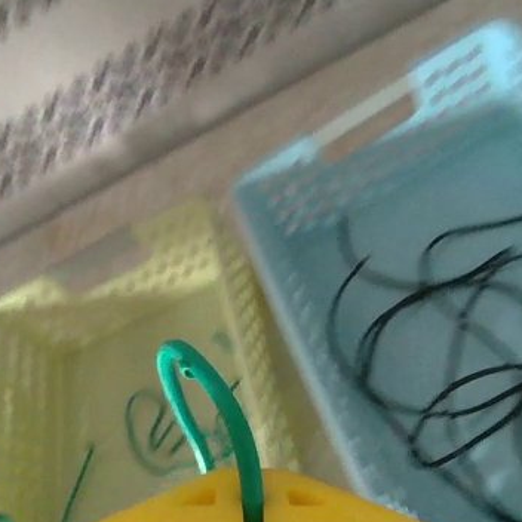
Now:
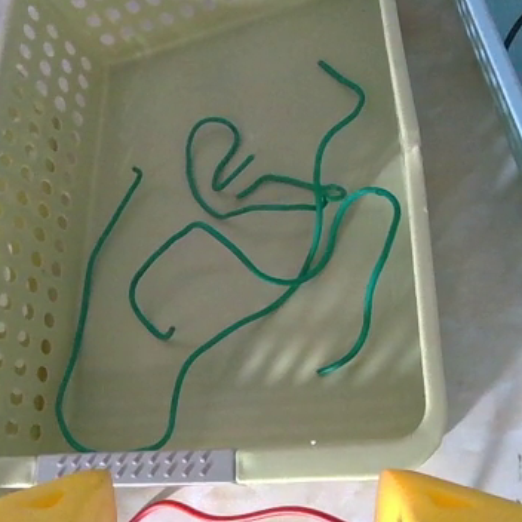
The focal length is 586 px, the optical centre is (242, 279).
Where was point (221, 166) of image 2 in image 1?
[154, 431]
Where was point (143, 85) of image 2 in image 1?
[87, 368]
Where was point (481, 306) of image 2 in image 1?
hidden
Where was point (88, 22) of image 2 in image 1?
[41, 330]
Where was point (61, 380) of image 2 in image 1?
out of view
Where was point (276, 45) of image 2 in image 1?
[181, 326]
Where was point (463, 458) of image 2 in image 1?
out of view
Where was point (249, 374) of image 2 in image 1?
out of view
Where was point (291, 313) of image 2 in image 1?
out of view
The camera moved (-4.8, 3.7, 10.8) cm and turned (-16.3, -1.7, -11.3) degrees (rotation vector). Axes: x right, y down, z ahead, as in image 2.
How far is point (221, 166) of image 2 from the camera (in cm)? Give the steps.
Same point in image 1: (154, 431)
Lens distortion: small
With the camera's turn undone = (154, 431) rotated by (16.3, 1.7, 11.3) degrees = (163, 244)
Shift in y = 244 - 166 = 78 px
Pixels from centre = 244 - 279 = -35 px
Depth = (focal length * move down - pixels from centre * move ahead) / shift = (586 * 3.7 - (-35) * 10.8) / 78 = (2168.2 - (-378)) / 78 = 2546.2 / 78 = 32.6 cm
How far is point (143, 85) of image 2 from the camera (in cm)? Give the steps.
Same point in image 1: (87, 368)
Lens distortion: small
With the camera's turn undone = (87, 368) rotated by (16.3, 1.7, 11.3) degrees = (107, 171)
Shift in y = 171 - 85 = 86 px
Pixels from centre = 171 - 279 = -108 px
Depth = (focal length * move down - pixels from centre * move ahead) / shift = (586 * 3.7 - (-108) * 10.8) / 86 = (2168.2 - (-1166.4)) / 86 = 3334.6 / 86 = 38.8 cm
